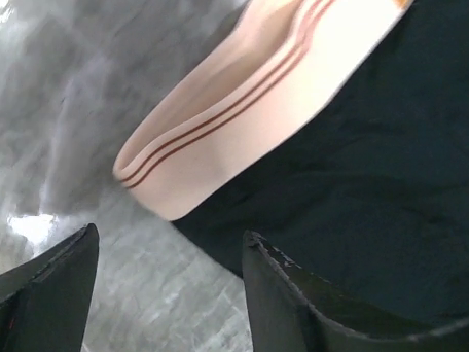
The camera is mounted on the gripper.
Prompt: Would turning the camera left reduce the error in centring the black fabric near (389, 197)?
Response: no

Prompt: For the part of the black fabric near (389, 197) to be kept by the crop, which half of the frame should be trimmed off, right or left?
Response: left

